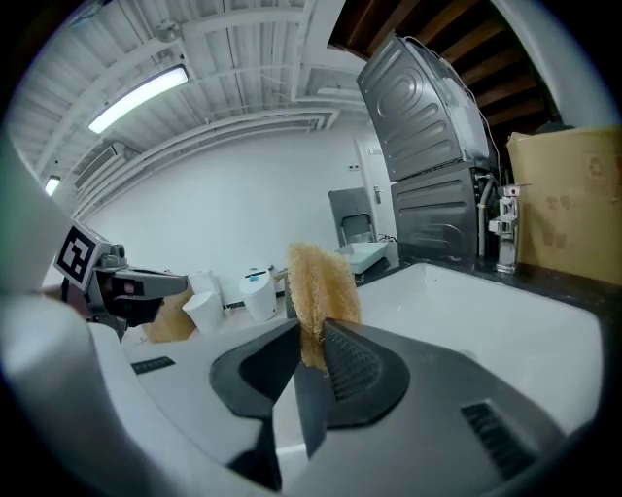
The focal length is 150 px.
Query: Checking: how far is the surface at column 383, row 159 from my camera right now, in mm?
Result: 2378 mm
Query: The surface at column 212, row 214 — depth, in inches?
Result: 73.8 in
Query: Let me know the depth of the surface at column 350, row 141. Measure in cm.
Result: 221.3 cm
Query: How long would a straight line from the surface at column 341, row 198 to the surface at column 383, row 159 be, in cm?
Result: 133.4 cm
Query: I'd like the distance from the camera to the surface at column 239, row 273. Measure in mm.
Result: 2057 mm
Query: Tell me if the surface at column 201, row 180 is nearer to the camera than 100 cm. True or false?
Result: false
